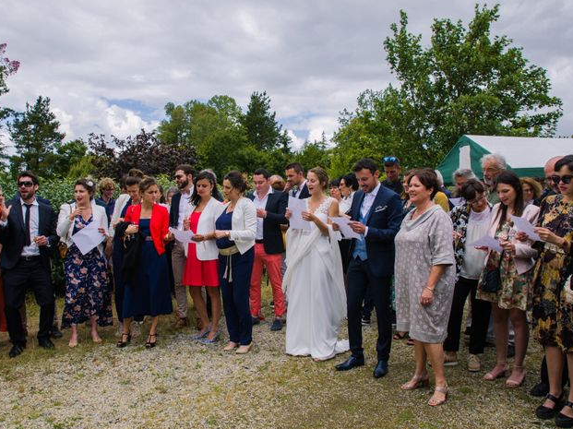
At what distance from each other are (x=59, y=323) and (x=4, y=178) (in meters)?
3.50

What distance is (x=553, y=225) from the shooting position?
378 cm

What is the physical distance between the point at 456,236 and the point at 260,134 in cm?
5766

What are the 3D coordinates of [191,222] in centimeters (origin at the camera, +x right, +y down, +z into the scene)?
(-123, 11, 608)

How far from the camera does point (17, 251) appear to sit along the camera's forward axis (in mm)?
5852

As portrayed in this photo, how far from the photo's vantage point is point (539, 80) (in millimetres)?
16948

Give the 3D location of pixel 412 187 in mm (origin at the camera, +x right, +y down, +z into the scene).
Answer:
(1136, -240, 4211)

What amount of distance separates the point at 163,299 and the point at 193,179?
5.75 ft

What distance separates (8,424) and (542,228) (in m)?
4.71

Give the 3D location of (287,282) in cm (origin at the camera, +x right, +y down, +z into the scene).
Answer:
(1, 85, 585)

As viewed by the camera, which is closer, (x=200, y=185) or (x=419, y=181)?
(x=419, y=181)

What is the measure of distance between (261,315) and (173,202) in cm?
220

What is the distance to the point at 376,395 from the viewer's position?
4430 millimetres

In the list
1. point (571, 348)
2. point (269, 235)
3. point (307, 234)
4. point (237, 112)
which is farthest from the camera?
point (237, 112)

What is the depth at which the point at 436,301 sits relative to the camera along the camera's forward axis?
4.12 meters

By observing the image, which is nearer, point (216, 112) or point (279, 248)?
point (279, 248)

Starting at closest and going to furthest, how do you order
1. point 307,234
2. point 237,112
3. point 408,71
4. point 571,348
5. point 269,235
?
point 571,348
point 307,234
point 269,235
point 408,71
point 237,112

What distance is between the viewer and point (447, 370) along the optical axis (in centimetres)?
500

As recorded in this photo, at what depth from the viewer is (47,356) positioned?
18.8 ft

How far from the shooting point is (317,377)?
4.93m

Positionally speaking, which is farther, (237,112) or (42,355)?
(237,112)

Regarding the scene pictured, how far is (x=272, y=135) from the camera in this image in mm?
61316

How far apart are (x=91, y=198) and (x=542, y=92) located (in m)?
16.4
